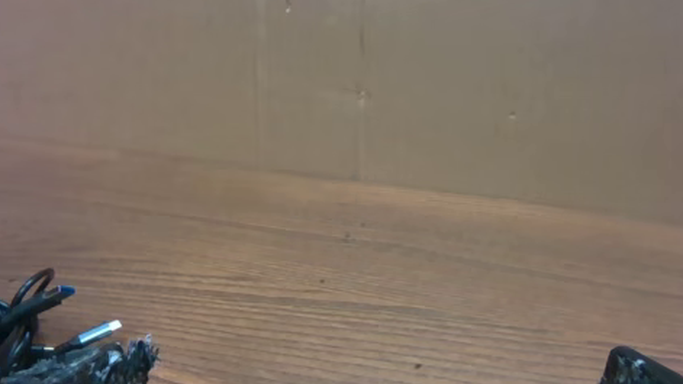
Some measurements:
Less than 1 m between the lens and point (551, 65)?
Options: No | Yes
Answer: Yes
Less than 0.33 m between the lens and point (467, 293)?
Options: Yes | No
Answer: No
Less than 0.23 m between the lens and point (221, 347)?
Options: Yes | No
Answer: No
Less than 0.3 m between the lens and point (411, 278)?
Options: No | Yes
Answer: No
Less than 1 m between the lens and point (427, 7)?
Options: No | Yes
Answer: Yes
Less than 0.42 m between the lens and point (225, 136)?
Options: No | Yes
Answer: No
